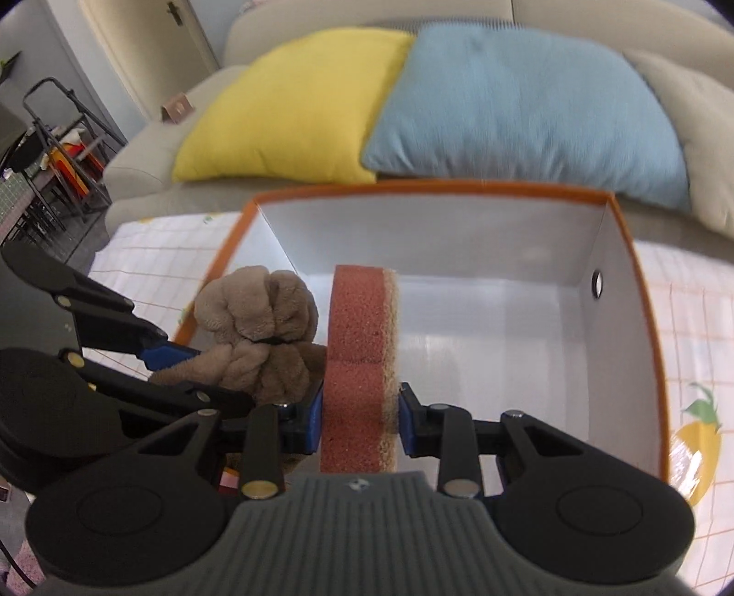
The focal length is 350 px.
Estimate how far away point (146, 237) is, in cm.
52.0
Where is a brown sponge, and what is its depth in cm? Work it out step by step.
Pixel: (360, 385)
Opposite edges: (326, 368), (394, 371)
Size in pixels = √((394 - 326)² + (371 - 368)²) = 68 px
Physical size ≈ 2.7 cm
Depth = focal length × physical size / size in pixels = 350 × 2.7 / 68 = 13.9 cm
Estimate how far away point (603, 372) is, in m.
0.20
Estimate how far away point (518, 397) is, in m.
0.24
